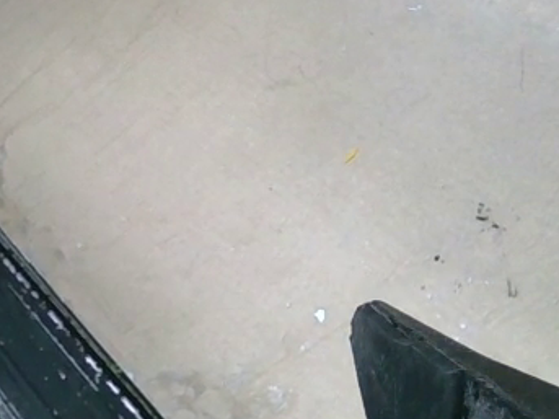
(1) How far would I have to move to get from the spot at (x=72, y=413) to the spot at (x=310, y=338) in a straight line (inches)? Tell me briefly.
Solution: roughly 5.7 inches
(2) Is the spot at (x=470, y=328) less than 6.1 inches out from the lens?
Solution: No
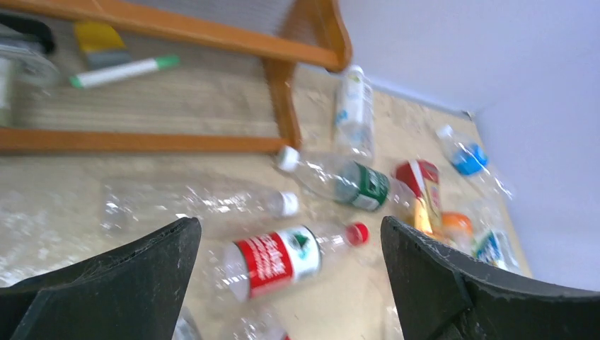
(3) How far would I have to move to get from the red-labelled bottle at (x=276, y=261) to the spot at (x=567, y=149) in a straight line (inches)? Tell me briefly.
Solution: roughly 29.0 inches
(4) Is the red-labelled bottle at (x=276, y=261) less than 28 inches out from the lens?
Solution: Yes
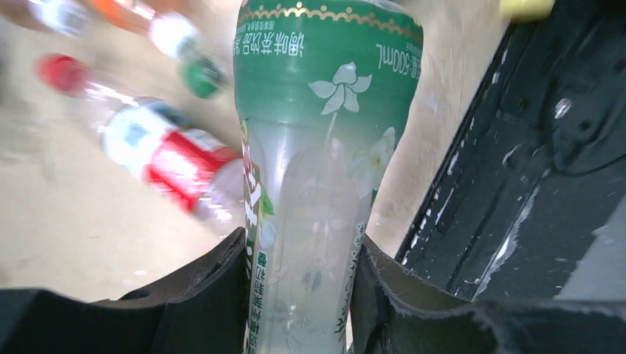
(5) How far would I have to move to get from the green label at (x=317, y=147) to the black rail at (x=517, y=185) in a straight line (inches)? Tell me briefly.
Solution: roughly 8.2 inches
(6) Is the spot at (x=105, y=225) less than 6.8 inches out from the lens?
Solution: No
